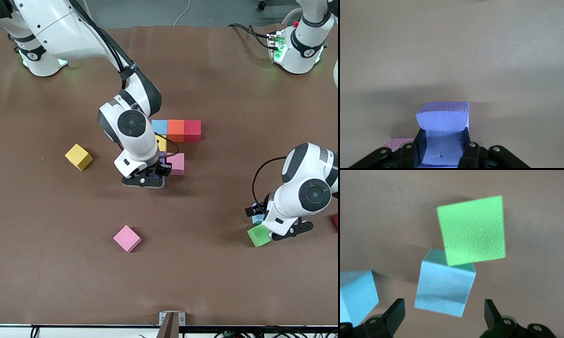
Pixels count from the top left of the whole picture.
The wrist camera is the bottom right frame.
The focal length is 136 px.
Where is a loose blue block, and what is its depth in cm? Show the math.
Position in the image: (445, 287)
Endpoints: (419, 277), (471, 288)
Size in pixels = sqrt((471 - 419)^2 + (288 - 277)^2) = 53 px
Physical size: about 5.9 cm
Distance = focal length * physical size / size in pixels = 136 * 5.9 / 53 = 15.1 cm
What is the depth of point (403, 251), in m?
0.20
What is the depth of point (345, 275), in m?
0.20
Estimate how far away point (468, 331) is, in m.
0.25
